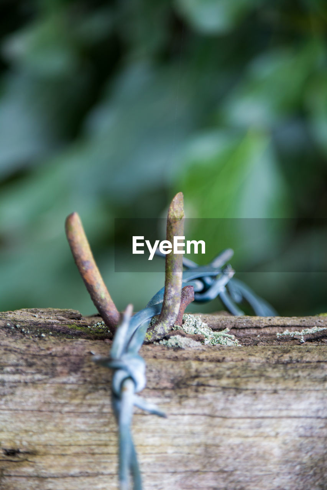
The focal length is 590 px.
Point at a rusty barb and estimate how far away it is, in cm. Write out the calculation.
Location: (170, 273)
Endpoints: (161, 337), (180, 192)
Apparent size = √((180 − 161)² + (337 − 192)²) = 146 px
Real size ≈ 4.0 cm
Distance = focal length × real size / apparent size = 590 × 4.0 / 146 = 16.2 cm
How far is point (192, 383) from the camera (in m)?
0.157
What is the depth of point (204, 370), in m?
0.160
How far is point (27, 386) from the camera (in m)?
0.158
